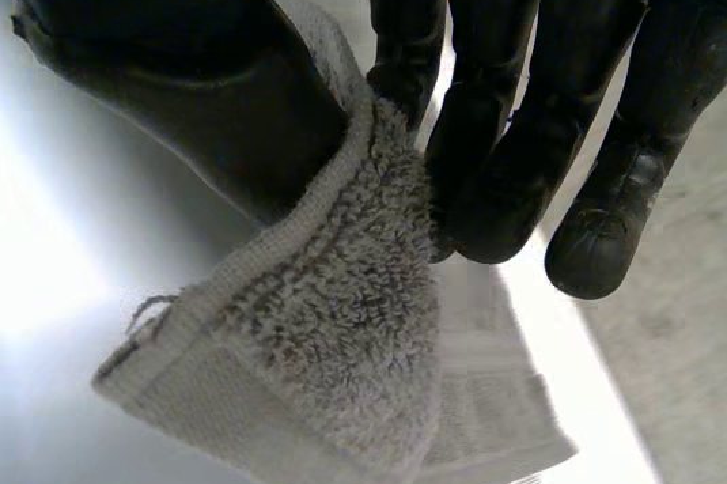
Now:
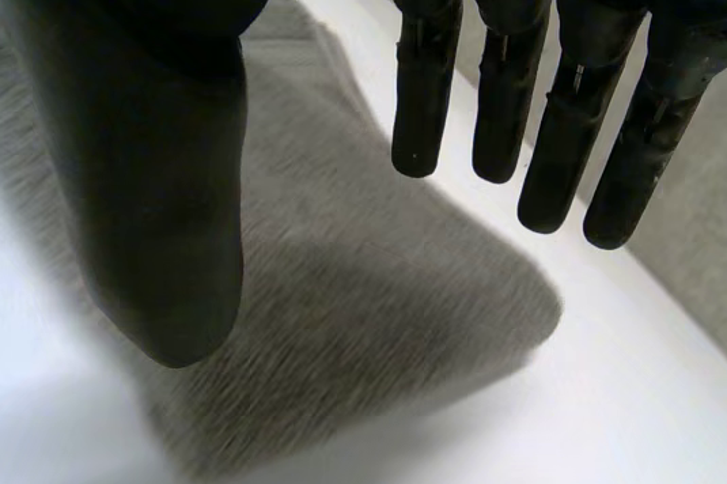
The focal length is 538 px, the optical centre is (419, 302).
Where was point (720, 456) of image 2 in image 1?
[543, 475]
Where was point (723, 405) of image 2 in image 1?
[576, 425]
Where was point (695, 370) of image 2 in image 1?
[560, 382]
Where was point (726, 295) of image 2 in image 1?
[627, 315]
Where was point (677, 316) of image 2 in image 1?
[570, 323]
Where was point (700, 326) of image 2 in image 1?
[594, 340]
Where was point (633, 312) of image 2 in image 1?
[514, 305]
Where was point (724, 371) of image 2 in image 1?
[599, 391]
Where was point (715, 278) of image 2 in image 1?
[622, 294]
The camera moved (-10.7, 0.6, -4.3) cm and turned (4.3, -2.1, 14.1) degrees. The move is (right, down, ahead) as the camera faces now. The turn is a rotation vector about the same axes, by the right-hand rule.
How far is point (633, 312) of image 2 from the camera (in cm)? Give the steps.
Same point in image 1: (514, 305)
Lens distortion: small
Without the rotation = (514, 305) rotated by (-4.3, 2.1, -14.1) degrees = (537, 319)
Parallax in x = 537 - 633 = -96 px
Pixels from centre = 537 - 419 = 118 px
Depth = (focal length * move right - pixels from centre * move ahead) / parallax = (538 * (-10.7) - 118 * (-4.3)) / (-96) = (-5756.6 - (-507.4)) / (-96) = -5249.2 / (-96) = 54.7 cm
